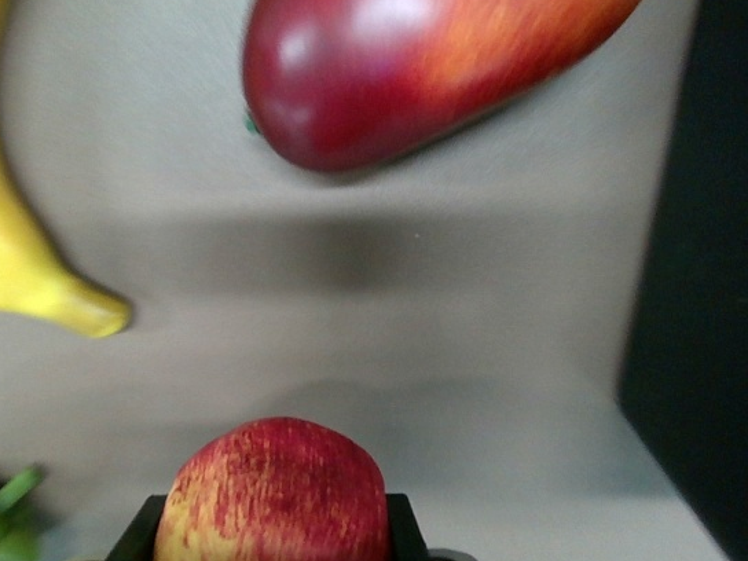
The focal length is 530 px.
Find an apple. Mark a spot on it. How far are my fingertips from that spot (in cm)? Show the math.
Where the fingertips would meet: at (278, 519), depth ≈ 16.4 cm
Apple: at (272, 553), depth ≈ 11.9 cm
Forward = object depth - fingertip depth = 11.9 - 16.4 = -4.5 cm
Right of the fingertips ≈ 0.2 cm
Down from the fingertips ≈ -0.9 cm
Total distance = √(forward² + right² + down²) = √((-4.5)² + 0.2² + (-0.9)²) = 4.6 cm
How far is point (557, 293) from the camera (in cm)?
19.4
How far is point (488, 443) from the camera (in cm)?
21.6
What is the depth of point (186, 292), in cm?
19.8
